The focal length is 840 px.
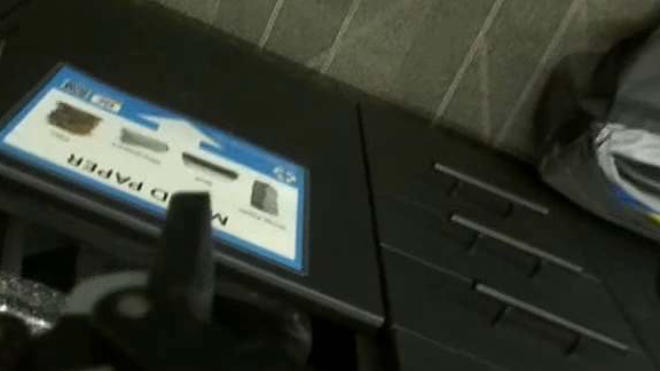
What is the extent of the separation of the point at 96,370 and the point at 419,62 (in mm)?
1266

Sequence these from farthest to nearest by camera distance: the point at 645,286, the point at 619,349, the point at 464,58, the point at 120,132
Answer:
the point at 464,58, the point at 645,286, the point at 619,349, the point at 120,132

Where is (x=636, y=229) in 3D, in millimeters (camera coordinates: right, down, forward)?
(437, 60, 1247)

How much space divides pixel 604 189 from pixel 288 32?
20.74 inches

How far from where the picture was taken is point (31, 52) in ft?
2.869

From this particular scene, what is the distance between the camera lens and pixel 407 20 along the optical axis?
131.7 cm

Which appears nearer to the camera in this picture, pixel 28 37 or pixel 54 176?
pixel 54 176

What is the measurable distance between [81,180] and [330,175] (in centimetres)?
32.6

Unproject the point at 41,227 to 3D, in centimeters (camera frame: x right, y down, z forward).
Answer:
(-25.7, 3.7, 74.0)

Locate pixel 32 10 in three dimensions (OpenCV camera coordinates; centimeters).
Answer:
(-36.4, -21.3, 99.2)

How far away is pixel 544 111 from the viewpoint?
1357 mm

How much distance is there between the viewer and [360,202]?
91.1cm

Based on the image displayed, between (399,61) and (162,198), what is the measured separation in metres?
0.707

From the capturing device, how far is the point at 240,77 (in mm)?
1102

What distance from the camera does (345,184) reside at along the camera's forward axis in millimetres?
933

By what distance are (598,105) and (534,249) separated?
30.7cm

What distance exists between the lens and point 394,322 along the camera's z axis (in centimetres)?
71.8

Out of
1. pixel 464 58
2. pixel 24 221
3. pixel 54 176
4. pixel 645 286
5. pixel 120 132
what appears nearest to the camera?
pixel 54 176

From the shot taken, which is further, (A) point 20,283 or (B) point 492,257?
(B) point 492,257

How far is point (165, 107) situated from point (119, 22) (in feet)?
0.831

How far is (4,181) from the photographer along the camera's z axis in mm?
660

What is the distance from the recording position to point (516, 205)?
3.707 feet
